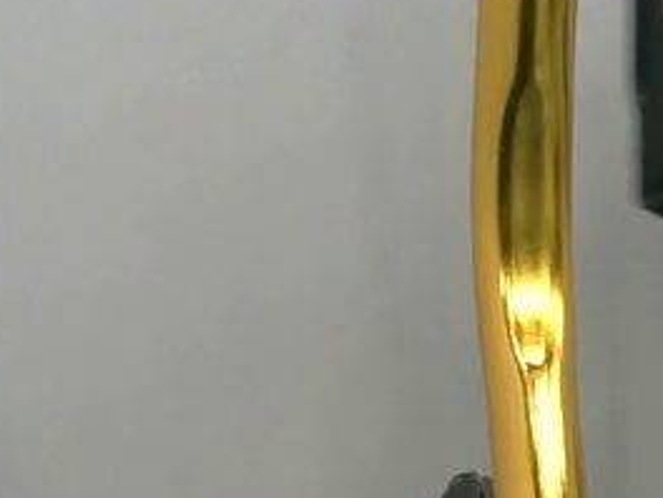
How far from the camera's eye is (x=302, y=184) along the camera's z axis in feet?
2.36

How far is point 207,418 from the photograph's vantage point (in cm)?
75.4

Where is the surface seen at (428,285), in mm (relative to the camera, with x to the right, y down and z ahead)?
(67, 25, 750)

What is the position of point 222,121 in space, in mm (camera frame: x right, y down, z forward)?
(-61, -75, 703)

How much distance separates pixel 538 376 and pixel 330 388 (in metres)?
0.66

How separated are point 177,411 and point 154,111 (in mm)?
194

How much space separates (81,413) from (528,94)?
26.49 inches

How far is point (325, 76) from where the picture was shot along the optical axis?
2.307 feet

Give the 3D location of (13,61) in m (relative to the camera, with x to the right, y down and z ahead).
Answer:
(-0.171, -0.102, 0.680)

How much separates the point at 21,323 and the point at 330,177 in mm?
208

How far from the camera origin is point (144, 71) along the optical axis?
689 mm

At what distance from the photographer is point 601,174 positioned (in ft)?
2.43

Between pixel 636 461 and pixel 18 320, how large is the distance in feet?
1.46

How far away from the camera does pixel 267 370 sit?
0.75 m

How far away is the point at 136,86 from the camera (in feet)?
2.27

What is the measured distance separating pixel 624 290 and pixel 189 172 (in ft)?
1.01

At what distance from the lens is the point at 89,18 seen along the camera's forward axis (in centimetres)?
67.8

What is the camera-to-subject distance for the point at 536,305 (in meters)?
0.10
